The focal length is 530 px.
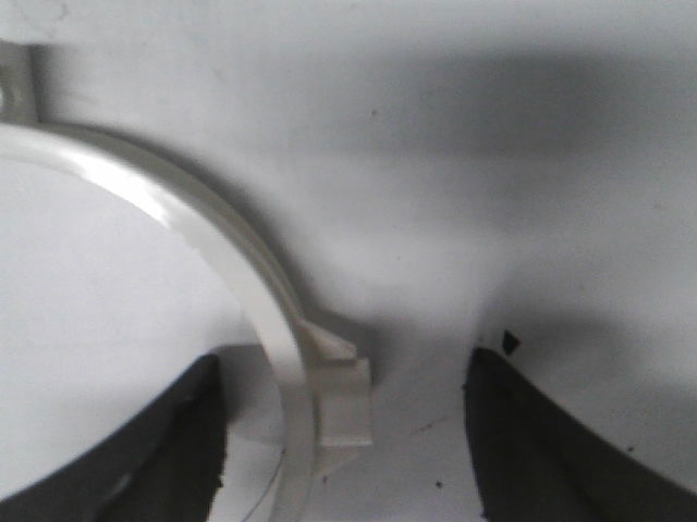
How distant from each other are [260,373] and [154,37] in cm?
7.7

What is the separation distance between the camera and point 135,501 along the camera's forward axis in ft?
0.229

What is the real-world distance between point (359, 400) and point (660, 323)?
73 mm

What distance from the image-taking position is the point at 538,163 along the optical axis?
0.118 m

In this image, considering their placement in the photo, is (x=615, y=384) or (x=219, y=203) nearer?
(x=219, y=203)

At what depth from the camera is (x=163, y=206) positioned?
98 millimetres

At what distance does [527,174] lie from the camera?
11.9 cm

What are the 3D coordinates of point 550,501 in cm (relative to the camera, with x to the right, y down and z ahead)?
(2.9, 3.6, 7.7)

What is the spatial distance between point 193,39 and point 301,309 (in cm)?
6.1

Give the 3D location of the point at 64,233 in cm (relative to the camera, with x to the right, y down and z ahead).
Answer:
(-6.1, -0.3, 11.8)

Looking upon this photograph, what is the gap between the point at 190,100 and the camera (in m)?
0.114

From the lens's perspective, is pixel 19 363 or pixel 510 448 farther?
pixel 19 363

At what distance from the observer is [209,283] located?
0.121 m

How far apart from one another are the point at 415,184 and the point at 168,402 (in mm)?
66

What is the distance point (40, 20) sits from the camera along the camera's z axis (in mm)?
109

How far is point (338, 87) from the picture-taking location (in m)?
0.114

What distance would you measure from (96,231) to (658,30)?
12.8 cm

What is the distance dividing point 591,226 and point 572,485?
0.225 feet

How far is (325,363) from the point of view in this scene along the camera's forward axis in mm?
112

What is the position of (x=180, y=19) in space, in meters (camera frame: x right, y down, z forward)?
(-0.034, -0.047, 0.110)
